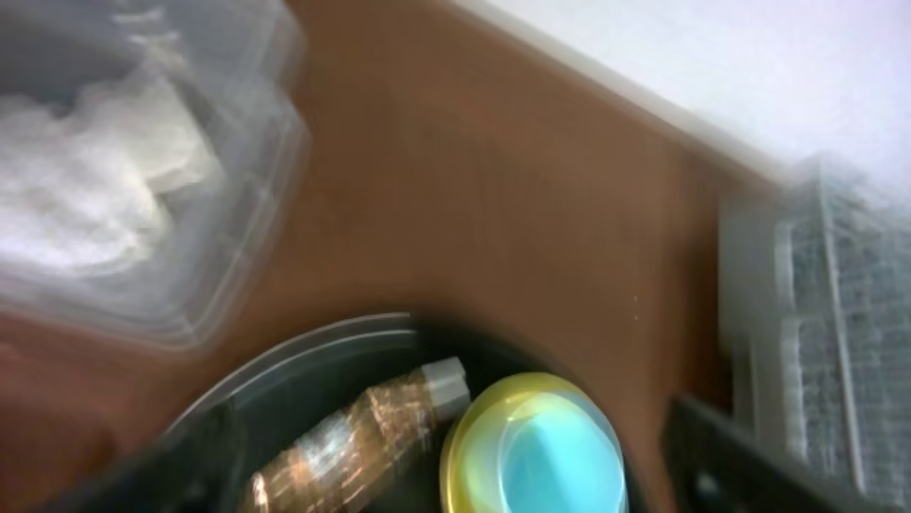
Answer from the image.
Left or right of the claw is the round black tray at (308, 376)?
Left, as far as I can tell.
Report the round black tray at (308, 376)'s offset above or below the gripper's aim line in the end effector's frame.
It's 12.5 centimeters down in the gripper's frame.
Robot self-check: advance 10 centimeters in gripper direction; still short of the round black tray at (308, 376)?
yes
